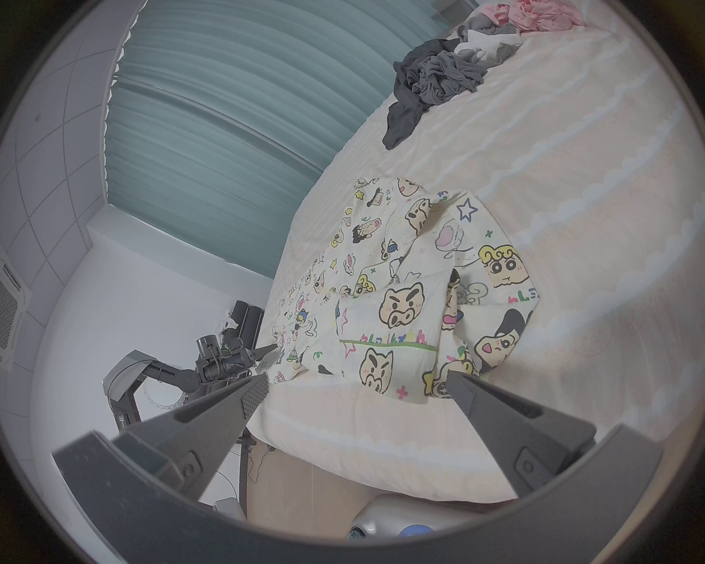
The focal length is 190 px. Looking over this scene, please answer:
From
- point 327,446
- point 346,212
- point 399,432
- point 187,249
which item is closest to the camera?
point 399,432

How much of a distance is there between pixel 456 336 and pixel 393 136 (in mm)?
497

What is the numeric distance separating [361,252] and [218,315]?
7.892 ft

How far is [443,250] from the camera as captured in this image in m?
0.191

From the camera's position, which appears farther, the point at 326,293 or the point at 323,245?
the point at 323,245

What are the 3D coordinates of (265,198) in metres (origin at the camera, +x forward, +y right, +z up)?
(1.631, -0.830, 0.803)

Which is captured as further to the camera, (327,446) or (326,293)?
(326,293)

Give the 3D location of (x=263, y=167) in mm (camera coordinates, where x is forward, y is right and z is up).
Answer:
(1398, -769, 989)

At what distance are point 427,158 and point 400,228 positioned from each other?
0.166m

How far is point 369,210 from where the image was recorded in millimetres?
345

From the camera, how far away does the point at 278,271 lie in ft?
3.337

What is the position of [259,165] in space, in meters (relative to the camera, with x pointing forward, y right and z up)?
(1.374, -0.796, 1.009)

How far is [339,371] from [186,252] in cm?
264.4

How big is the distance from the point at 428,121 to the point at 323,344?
1.618ft

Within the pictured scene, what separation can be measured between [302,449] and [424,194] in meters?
0.420

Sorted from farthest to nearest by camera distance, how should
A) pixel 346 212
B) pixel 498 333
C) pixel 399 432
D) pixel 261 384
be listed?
pixel 346 212 > pixel 399 432 > pixel 498 333 > pixel 261 384

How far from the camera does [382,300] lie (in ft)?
0.605

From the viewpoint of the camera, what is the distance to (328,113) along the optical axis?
110.8 centimetres

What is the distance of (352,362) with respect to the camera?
179 millimetres

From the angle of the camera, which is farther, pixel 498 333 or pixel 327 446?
pixel 327 446

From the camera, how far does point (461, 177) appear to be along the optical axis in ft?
0.662

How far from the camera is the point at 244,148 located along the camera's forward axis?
1240 mm

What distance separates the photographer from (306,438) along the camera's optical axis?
0.241 m
